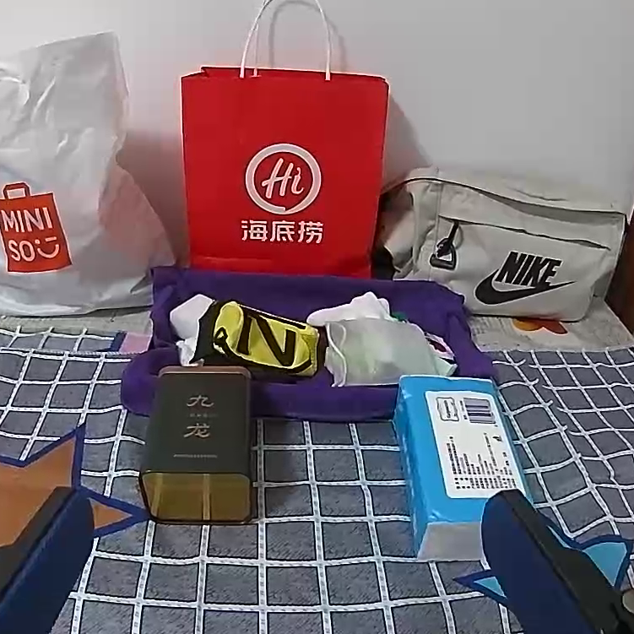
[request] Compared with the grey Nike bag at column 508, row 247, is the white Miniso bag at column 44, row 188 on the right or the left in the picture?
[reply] left
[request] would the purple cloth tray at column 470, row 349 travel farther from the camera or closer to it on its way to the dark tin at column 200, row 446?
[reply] closer
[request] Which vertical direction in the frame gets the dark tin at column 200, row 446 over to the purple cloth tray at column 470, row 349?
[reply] up
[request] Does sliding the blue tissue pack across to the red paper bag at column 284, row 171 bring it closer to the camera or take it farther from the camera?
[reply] farther
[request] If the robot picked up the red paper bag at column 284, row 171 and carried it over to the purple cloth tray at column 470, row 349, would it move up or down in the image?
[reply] down
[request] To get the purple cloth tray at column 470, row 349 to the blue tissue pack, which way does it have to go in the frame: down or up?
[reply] down
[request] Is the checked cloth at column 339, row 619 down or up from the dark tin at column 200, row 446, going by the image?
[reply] down
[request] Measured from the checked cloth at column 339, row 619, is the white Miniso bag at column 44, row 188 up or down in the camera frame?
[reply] up
